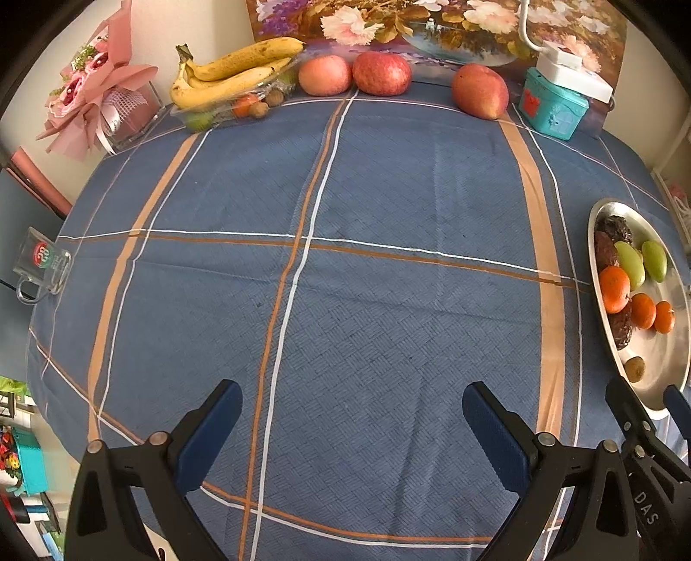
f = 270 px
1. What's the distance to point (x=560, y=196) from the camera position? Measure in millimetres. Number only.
191
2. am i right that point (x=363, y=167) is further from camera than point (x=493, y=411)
yes
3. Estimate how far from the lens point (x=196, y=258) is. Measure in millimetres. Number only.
209
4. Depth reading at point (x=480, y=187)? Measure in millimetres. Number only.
203
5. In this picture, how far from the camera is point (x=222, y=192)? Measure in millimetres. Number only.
232
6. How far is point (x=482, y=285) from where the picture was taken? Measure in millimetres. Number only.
177
